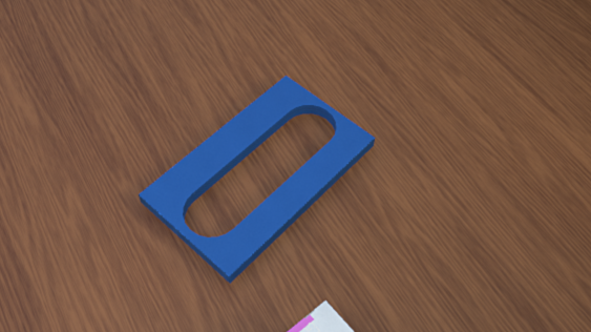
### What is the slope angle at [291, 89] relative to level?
0 degrees

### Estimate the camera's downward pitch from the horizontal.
56 degrees

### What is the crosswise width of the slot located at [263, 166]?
4.6 centimeters

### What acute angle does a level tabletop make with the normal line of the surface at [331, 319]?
90 degrees

